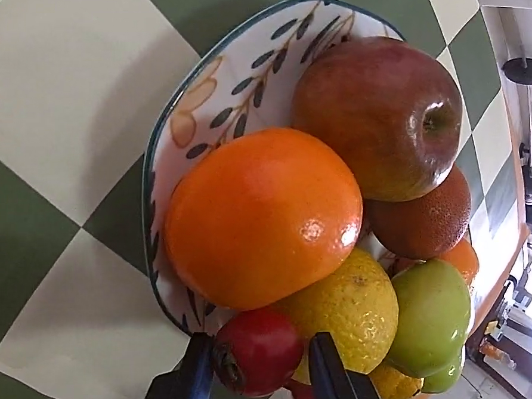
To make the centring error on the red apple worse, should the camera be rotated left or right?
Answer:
Left
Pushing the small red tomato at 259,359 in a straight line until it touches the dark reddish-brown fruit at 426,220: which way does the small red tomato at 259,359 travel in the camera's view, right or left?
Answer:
Right
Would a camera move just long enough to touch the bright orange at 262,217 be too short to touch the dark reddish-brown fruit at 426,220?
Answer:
Yes
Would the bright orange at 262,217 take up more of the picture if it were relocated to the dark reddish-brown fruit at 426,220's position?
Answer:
No
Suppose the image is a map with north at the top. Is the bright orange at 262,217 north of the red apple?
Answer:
No
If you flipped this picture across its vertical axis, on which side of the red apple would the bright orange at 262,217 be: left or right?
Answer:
Right
